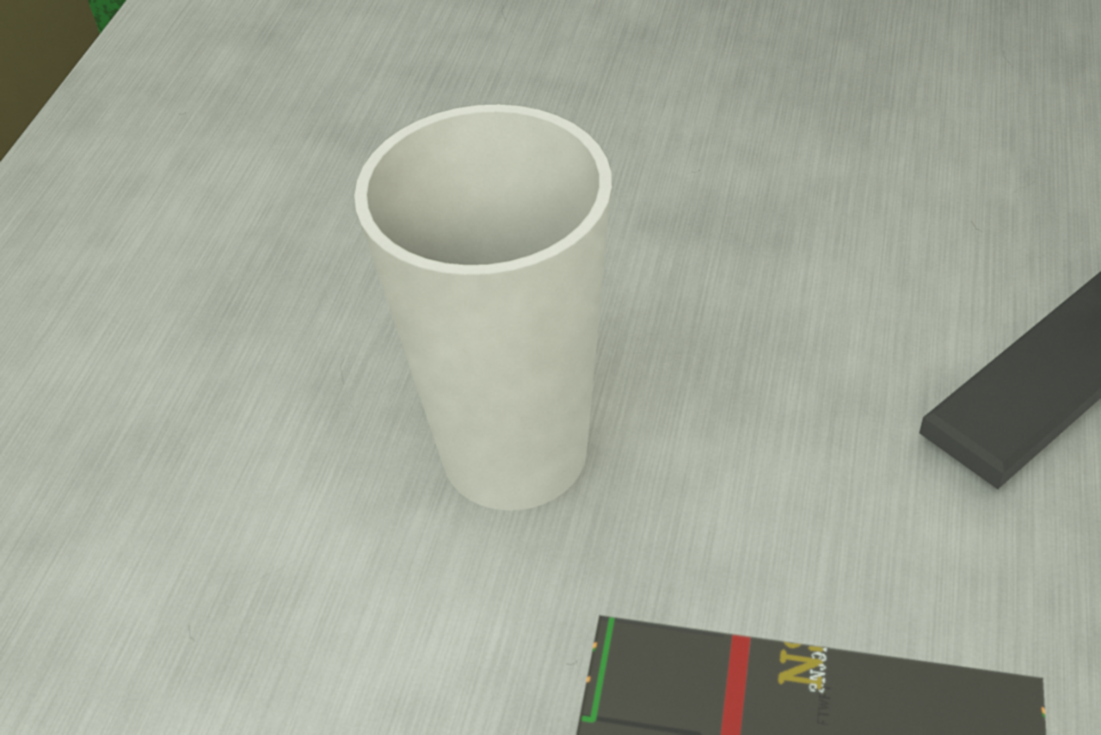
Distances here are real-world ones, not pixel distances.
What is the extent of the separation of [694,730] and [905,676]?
0.049 m

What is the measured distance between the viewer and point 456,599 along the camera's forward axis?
38.7 cm

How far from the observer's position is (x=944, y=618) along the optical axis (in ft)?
1.228

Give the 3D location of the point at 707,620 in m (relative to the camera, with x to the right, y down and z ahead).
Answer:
(0.045, 0.072, 0.378)

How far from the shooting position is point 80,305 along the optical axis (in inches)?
18.78

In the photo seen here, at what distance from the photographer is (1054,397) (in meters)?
0.410

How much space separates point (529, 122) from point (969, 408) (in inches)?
6.49

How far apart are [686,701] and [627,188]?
0.833 ft

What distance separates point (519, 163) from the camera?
36.9 cm

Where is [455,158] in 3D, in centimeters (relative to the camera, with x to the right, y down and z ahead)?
(-2.6, -5.8, 36.7)

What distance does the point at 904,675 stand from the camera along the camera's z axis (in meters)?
0.295

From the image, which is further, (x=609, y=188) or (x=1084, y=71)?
(x=1084, y=71)

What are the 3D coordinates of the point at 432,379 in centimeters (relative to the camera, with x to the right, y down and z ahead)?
(-3.2, 0.3, 36.3)

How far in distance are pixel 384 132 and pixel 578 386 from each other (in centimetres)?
20.4

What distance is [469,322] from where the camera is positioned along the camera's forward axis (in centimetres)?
33.3

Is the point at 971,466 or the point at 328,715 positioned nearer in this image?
the point at 328,715

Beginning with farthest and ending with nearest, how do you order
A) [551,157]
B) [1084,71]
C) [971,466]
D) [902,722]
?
1. [1084,71]
2. [971,466]
3. [551,157]
4. [902,722]

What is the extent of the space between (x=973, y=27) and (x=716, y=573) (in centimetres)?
29.8

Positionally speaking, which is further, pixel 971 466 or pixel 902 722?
pixel 971 466

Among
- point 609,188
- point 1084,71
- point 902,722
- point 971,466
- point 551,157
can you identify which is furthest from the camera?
point 1084,71

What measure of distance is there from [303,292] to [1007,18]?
32.1cm

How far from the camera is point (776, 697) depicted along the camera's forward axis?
0.962 feet

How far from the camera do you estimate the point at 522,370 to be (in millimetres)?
350
